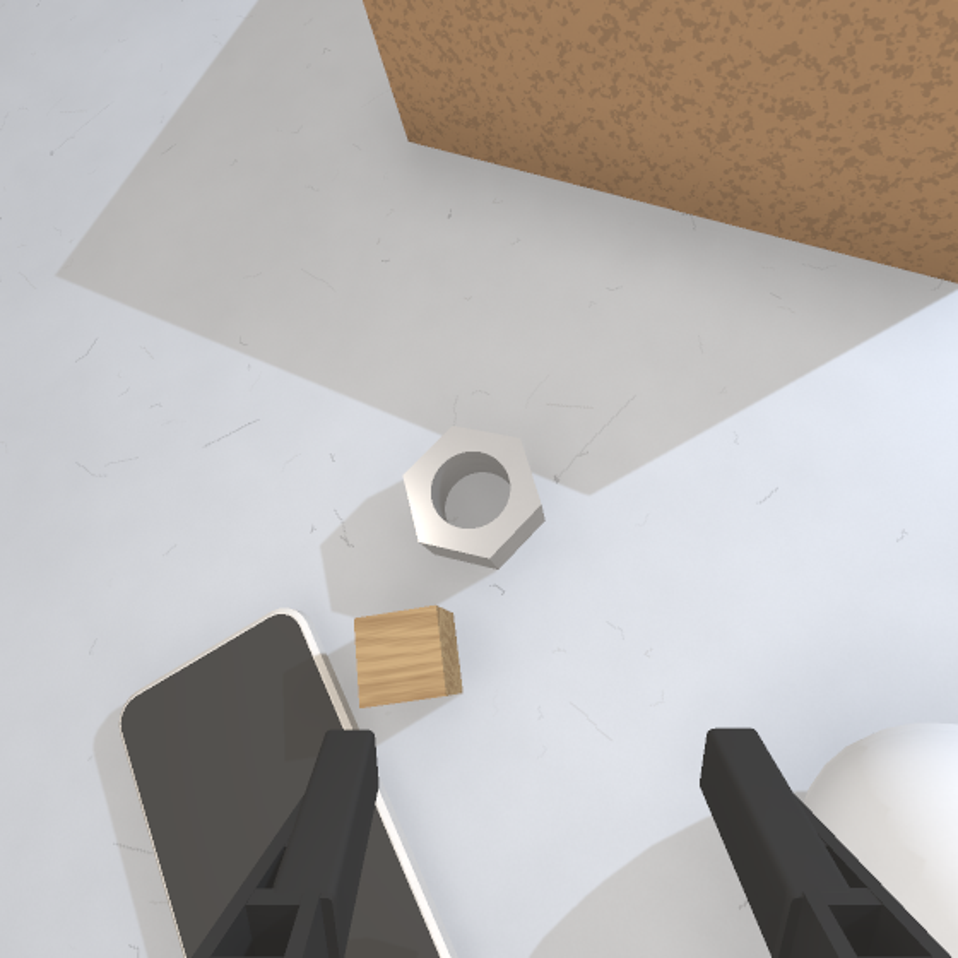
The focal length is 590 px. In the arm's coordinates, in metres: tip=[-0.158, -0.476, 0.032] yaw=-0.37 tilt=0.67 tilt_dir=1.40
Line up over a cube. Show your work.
Cube: at (406, 656)
Where the gripper would land if it went straight down: (553, 728)
Offset right in the image: about -0.038 m
Offset up in the image: about 0.020 m
Image right, in the arm's axes = (cos(yaw), sin(yaw)) = (cos(-0.37), sin(-0.37)) = (0.932, -0.362)
Image up, in the arm's axes = (-sin(yaw), cos(yaw)) = (0.362, 0.932)
Move = offset right * image right + offset up * image up = -0.038 * (0.932, -0.362) + 0.020 * (0.362, 0.932) = (-0.028, 0.032) m
Goal = tip + move = (-0.158, -0.476) + (-0.028, 0.032) = (-0.186, -0.444) m
Length of the move = sqrt((-0.028)^2 + 0.032^2) = 0.043 m
Lined up before moving (within 0.02 m)? 0.043 >= 0.02, so no
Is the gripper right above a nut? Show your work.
Nut: at (459, 464)
Where the gripper would land if it went straight down: (553, 728)
Offset right in the image: about -0.027 m
Offset up in the image: about 0.080 m
Image right, in the arm's axes = (cos(yaw), sin(yaw)) = (cos(-0.37), sin(-0.37)) = (0.932, -0.362)
Image up, in the arm's axes = (-sin(yaw), cos(yaw)) = (0.362, 0.932)
Move = offset right * image right + offset up * image up = -0.027 * (0.932, -0.362) + 0.080 * (0.362, 0.932) = (0.004, 0.084) m
Goal = tip + move = (-0.158, -0.476) + (0.004, 0.084) = (-0.154, -0.392) m
Length of the move = sqrt(0.004^2 + 0.084^2) = 0.084 m
Lined up (within 0.02 m)? 0.084 >= 0.02, so no
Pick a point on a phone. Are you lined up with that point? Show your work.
Phone: at (245, 777)
Where the gripper would land if it went straight down: (553, 728)
Offset right in the image: about -0.091 m
Offset up in the image: about -0.014 m
Image right, in the arm's axes = (cos(yaw), sin(yaw)) = (cos(-0.37), sin(-0.37)) = (0.932, -0.362)
Image up, in the arm's axes = (-sin(yaw), cos(yaw)) = (0.362, 0.932)
Move = offset right * image right + offset up * image up = -0.091 * (0.932, -0.362) + (-0.014) * (0.362, 0.932) = (-0.090, 0.020) m
Goal = tip + move = (-0.158, -0.476) + (-0.090, 0.020) = (-0.248, -0.456) m
Length of the move = sqrt((-0.090)^2 + 0.020^2) = 0.092 m
Lined up (within 0.02 m)? 0.092 >= 0.02, so no
